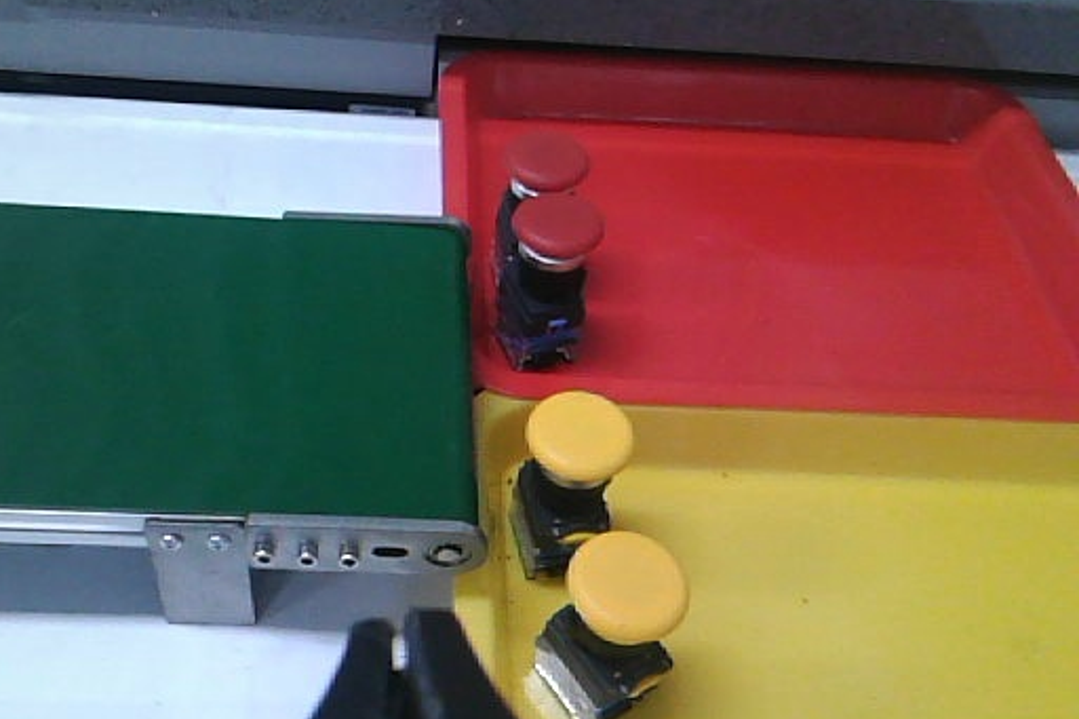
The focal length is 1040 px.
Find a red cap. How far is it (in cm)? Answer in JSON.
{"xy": [546, 163], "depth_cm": 44.7}
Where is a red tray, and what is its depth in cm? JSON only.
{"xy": [833, 239], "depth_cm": 53.8}
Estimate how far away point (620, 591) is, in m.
0.317
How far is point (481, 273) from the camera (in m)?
0.508
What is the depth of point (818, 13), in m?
0.531
